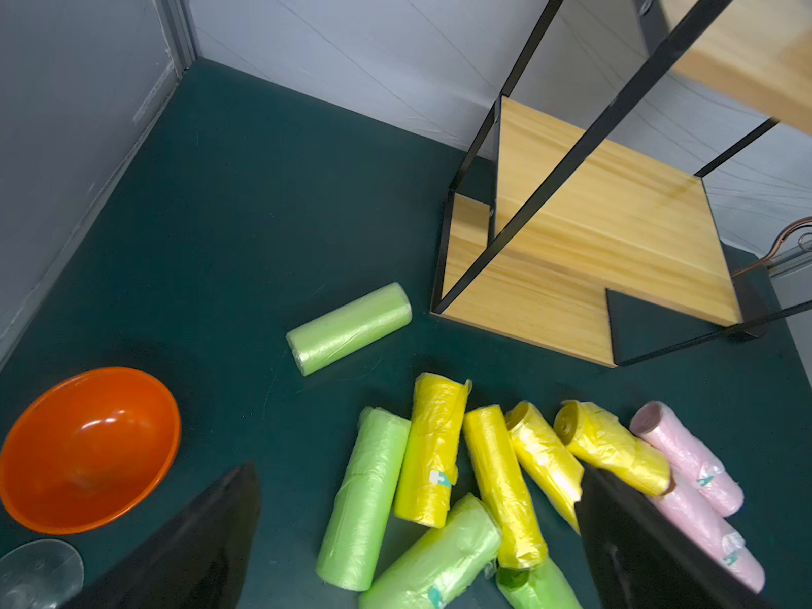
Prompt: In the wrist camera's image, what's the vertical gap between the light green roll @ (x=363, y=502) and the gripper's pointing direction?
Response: down by 21.0 cm

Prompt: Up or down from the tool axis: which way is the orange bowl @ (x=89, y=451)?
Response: down

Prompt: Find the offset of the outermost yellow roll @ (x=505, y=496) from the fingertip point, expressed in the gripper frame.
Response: right by 8.3 cm; down by 23.2 cm; forward by 15.6 cm

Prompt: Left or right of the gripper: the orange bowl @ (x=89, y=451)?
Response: left

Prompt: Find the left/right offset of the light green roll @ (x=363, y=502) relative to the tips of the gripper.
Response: left by 5.3 cm

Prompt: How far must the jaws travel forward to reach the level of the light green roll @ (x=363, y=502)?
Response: 13.6 cm

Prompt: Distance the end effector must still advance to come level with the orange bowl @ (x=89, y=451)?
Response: 13.8 cm

